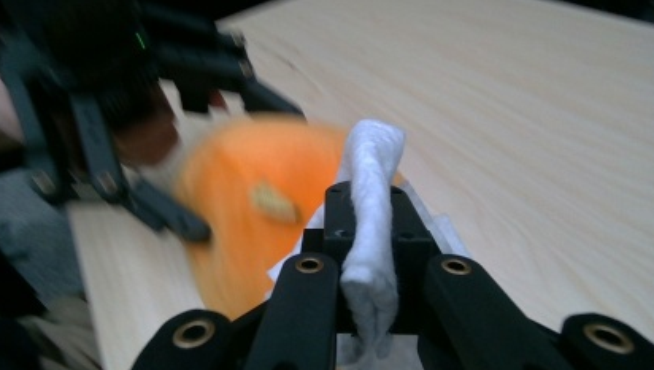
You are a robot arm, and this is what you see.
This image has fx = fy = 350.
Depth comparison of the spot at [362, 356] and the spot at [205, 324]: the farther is the spot at [362, 356].
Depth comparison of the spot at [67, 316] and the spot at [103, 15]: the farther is the spot at [67, 316].
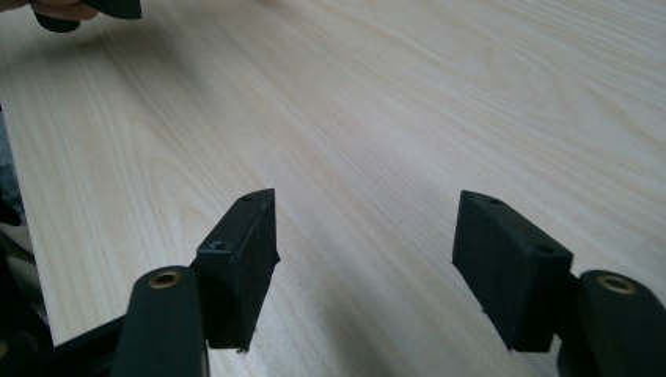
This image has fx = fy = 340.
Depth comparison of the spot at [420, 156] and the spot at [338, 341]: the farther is the spot at [420, 156].
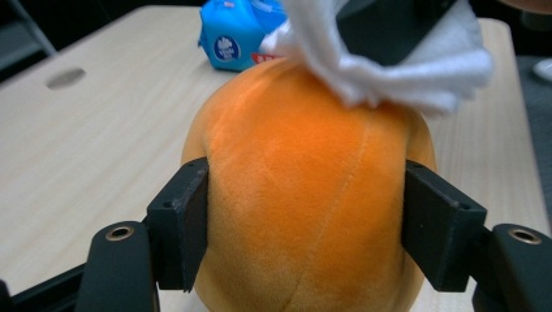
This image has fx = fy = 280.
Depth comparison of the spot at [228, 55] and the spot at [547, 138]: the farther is the spot at [547, 138].
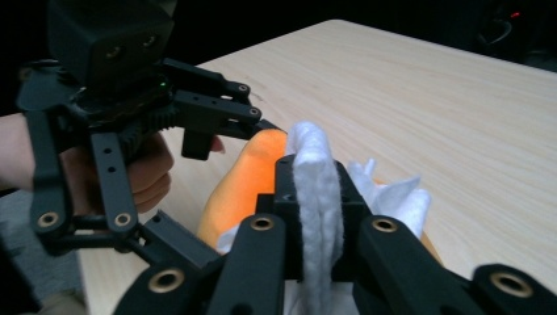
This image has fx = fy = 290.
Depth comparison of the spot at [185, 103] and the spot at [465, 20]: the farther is the spot at [465, 20].
